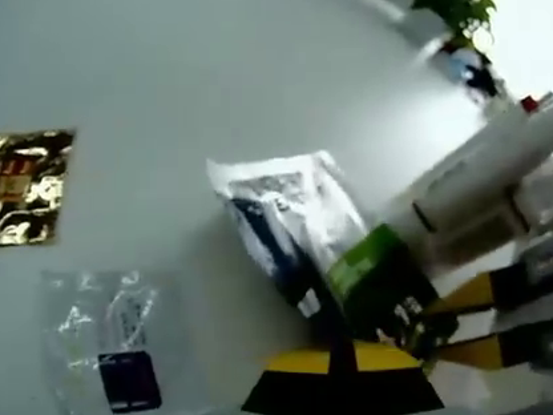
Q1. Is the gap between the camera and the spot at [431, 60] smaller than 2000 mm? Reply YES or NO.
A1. YES

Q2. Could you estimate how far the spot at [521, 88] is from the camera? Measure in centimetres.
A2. 131 cm

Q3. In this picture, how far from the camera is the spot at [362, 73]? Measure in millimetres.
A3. 309 mm

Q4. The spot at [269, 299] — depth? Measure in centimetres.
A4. 12 cm

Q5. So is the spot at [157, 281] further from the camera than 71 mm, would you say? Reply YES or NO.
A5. YES

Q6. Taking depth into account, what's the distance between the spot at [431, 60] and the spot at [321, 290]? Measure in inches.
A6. 34 in

